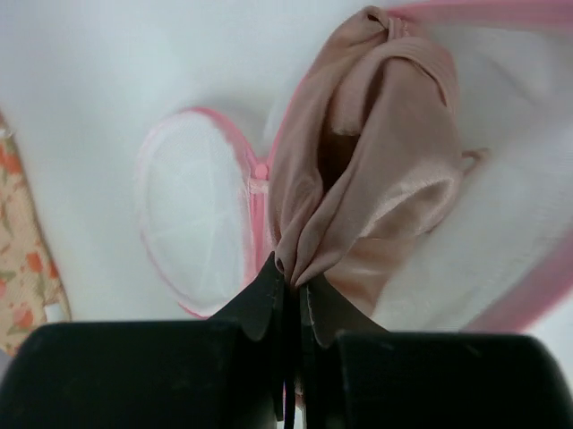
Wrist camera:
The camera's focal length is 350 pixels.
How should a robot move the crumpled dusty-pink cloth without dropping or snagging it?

Keep a firm pinch on a gathered fold and lift it slowly so the loose parts don't catch on anything nearby.

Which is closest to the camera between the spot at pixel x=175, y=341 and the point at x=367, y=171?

Closer: the spot at pixel x=175, y=341

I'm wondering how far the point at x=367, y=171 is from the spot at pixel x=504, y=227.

I'd say 13.0 centimetres.

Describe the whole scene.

A dark gripper is at the bottom of the view, with a crumpled dusty-pink cloth at its fingertips. Behind the cloth is a pale surface with pink-edged white material, including a rounded pink outline. Part of a floral-patterned item shows at the left edge.

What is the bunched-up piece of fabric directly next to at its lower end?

It is next to the dark gripper fingers at the bottom of the view.

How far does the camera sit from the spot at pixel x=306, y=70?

Its depth is about 22.5 centimetres.

